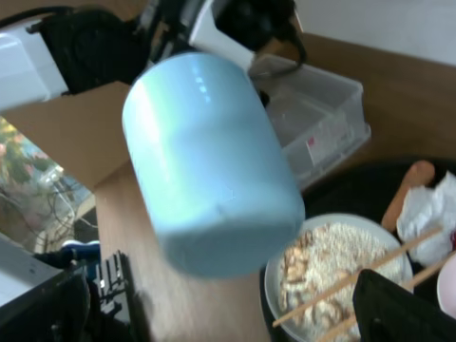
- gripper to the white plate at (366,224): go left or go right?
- right
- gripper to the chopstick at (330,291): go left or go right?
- right
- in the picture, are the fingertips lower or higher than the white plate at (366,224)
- lower
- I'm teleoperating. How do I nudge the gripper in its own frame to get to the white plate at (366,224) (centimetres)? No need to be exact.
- right by 21 centimetres, down by 18 centimetres, forward by 29 centimetres
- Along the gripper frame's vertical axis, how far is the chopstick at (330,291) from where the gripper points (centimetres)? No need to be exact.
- down by 23 centimetres
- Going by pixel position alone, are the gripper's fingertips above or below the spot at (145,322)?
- above
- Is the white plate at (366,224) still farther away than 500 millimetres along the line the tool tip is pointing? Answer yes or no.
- no
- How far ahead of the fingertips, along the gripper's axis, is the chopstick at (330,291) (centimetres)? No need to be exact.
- 22 centimetres
